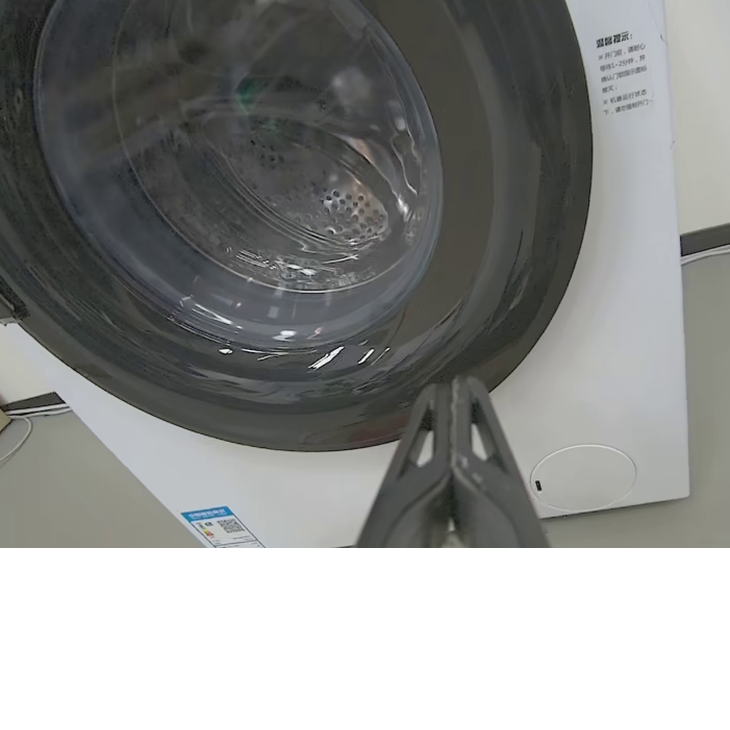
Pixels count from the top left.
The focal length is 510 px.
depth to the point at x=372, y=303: 0.417 m
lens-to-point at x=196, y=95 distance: 0.407 m
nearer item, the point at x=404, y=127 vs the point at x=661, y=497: the point at x=404, y=127
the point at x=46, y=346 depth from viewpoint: 0.484 m
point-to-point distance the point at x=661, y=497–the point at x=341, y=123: 0.501 m
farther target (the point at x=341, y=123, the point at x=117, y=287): the point at x=117, y=287
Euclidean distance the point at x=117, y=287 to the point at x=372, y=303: 0.223 m
